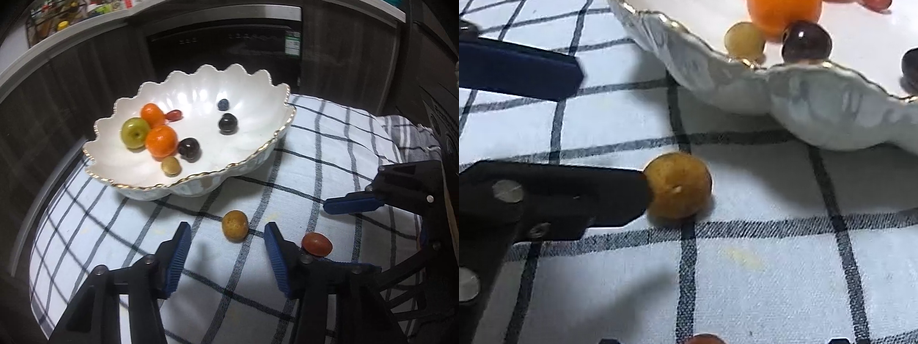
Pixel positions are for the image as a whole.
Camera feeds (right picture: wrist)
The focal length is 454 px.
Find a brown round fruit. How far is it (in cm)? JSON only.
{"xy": [677, 185], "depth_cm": 16.1}
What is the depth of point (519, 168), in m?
0.097
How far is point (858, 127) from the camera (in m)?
0.142
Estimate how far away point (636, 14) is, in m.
0.171
